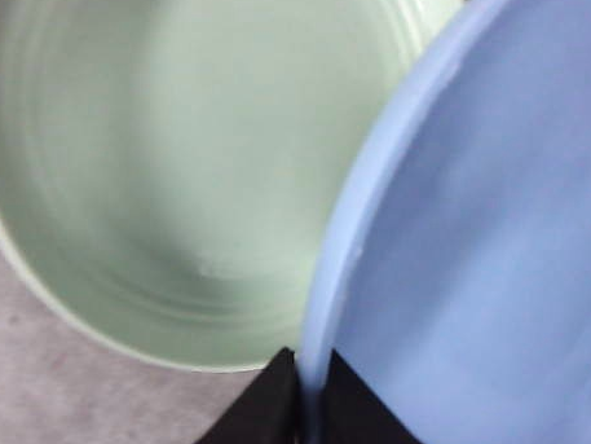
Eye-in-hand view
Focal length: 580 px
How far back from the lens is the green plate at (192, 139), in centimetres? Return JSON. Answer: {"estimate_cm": 22.8}
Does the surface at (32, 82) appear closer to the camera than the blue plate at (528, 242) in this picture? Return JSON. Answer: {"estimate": false}
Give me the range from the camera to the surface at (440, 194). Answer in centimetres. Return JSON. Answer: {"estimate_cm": 12.9}
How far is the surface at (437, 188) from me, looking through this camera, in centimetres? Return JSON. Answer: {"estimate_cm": 12.8}
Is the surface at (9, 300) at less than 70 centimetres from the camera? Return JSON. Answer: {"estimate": true}
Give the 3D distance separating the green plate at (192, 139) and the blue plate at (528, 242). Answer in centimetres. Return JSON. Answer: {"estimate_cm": 13.1}
